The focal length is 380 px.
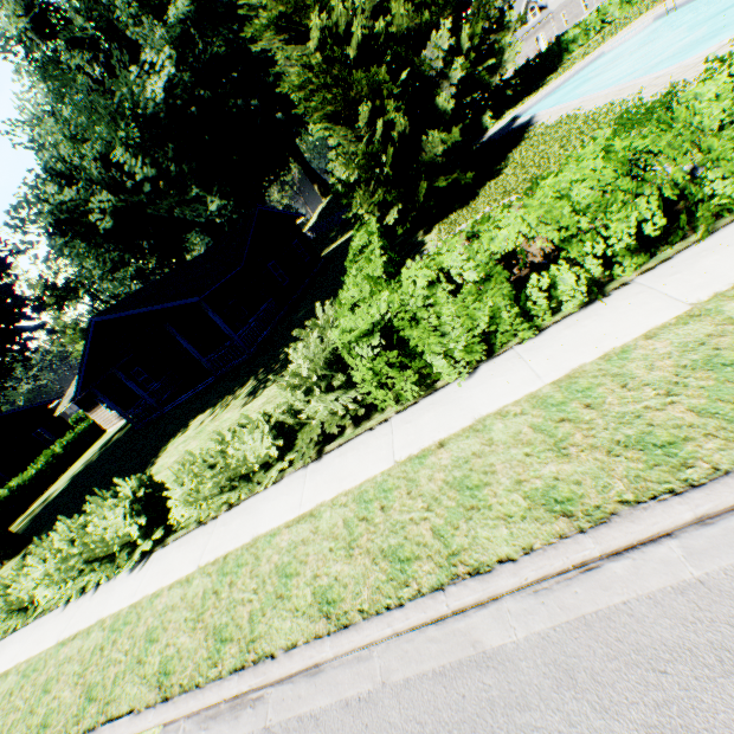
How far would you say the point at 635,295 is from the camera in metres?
5.00

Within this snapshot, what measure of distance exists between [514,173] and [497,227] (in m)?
10.7

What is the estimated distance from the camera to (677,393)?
141 inches

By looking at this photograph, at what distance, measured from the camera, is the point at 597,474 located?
3445 millimetres

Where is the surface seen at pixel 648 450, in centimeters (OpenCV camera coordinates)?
(247, 74, 333)

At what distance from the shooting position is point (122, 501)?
8.42 metres

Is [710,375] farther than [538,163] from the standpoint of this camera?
No

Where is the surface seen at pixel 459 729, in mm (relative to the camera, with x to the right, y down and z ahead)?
(671, 2633, 2721)

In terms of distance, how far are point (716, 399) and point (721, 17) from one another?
30.0 m

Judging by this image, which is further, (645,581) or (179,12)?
(179,12)

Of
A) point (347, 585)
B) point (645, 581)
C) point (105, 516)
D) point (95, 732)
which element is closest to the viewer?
point (645, 581)

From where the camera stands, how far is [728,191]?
4685mm

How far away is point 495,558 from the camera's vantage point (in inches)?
134

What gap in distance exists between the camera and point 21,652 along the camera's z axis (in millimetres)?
8055

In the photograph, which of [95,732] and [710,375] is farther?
[95,732]

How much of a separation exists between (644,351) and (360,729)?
458 centimetres

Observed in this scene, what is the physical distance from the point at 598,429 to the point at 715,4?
30.4m

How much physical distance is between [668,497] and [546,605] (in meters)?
1.28

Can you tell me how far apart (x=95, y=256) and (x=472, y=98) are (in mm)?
34938

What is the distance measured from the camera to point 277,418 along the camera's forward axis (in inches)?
292

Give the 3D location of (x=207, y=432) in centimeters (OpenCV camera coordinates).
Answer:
(-544, 225, 1286)

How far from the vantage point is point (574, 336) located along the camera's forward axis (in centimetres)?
509

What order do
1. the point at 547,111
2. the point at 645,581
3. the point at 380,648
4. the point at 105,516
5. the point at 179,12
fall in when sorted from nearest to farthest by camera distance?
the point at 645,581, the point at 380,648, the point at 105,516, the point at 547,111, the point at 179,12
